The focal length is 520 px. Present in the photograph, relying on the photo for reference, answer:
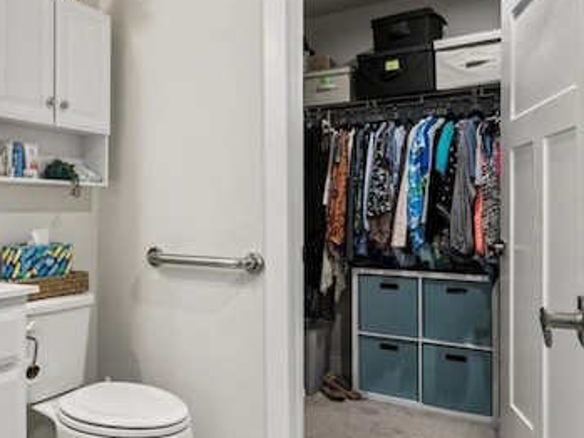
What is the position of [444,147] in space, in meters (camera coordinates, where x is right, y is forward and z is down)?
(0.80, 2.99, -0.39)

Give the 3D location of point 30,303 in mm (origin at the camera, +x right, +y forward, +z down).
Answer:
(-917, 1726, 298)

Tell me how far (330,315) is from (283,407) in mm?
1489

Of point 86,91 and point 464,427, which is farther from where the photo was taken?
point 464,427

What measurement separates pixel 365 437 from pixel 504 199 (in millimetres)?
1316

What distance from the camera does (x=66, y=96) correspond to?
1.89m

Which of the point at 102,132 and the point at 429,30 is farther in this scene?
the point at 429,30

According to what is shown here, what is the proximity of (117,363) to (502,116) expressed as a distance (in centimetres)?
198

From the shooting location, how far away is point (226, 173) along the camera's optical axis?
1.99 meters

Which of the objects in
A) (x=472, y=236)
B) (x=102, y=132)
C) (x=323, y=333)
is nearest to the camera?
(x=102, y=132)

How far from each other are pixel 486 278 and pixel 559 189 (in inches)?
50.2

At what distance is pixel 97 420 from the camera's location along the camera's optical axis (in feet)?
4.88

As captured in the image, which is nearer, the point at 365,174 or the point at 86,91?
the point at 86,91

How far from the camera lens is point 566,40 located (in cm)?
177

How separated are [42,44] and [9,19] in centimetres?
14

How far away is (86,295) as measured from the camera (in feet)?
6.37

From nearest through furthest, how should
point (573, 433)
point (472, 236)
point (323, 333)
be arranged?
point (573, 433)
point (472, 236)
point (323, 333)

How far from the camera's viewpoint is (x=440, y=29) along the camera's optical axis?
3272mm

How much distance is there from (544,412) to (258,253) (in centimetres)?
111

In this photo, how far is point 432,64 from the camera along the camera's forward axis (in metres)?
3.17

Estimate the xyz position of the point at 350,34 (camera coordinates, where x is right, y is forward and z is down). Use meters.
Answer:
(0.39, 3.78, -1.30)

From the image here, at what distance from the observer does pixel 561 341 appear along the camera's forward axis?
5.98ft

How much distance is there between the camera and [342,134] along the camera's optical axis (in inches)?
129
